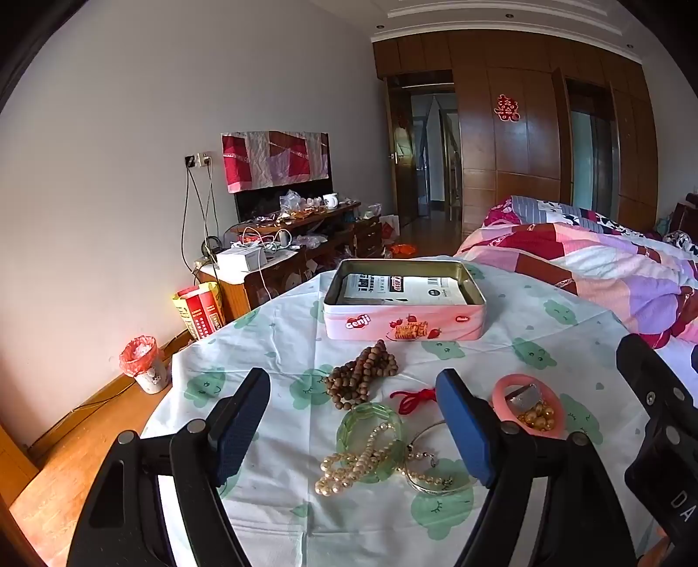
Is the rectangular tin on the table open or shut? Open, with no lid on
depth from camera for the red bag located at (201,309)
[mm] 1208 mm
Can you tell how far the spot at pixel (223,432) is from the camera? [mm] 67 mm
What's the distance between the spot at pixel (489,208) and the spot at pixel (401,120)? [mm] 1653 mm
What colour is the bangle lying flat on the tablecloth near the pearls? The bangle by the pearls is a pale, translucent green.
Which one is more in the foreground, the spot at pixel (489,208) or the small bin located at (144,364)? the small bin located at (144,364)
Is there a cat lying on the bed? No, there is no cat to be seen on the bed.
